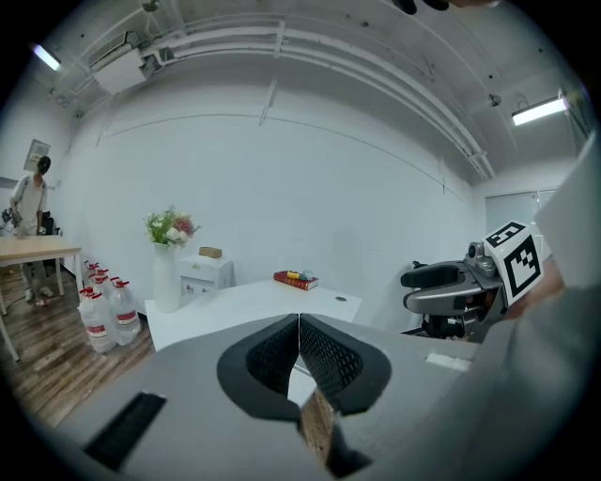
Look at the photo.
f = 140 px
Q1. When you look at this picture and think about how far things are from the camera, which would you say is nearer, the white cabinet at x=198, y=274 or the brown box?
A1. The white cabinet.

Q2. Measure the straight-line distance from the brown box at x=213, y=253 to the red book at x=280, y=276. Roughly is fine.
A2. Roughly 51 centimeters.

